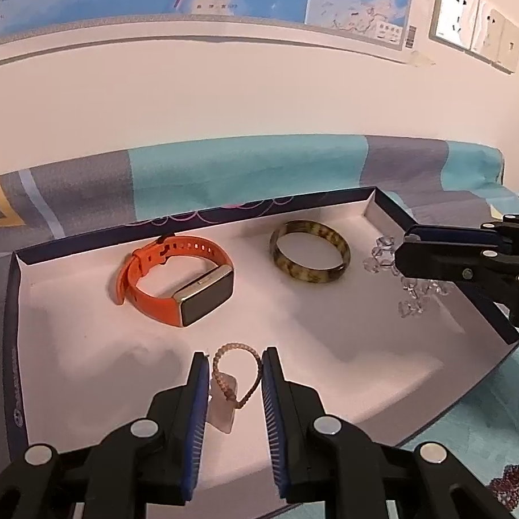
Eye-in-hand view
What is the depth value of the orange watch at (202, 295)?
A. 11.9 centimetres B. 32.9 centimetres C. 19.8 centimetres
C. 19.8 centimetres
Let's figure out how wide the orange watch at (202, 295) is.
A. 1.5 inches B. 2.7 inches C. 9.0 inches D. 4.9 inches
B. 2.7 inches
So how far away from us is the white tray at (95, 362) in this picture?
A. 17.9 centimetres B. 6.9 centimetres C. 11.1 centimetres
A. 17.9 centimetres
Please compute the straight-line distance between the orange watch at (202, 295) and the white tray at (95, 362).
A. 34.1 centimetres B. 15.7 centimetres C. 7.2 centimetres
C. 7.2 centimetres
